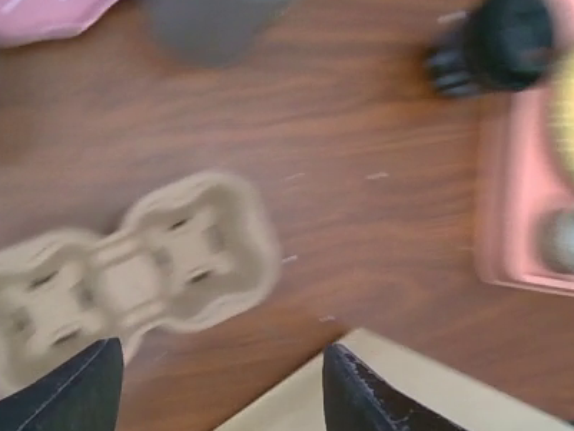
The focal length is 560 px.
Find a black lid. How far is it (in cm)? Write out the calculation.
Position in the image: (510, 30)
Edge pixels: (477, 11), (549, 65)
Apparent size = √((549 − 477)² + (65 − 11)²) = 90 px
Physical size ≈ 7.4 cm
Distance from the camera = focal length × physical size / apparent size = 560 × 7.4 / 90 = 46.0 cm
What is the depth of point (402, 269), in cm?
53.1
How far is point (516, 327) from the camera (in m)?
0.575
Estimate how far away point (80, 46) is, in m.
0.435
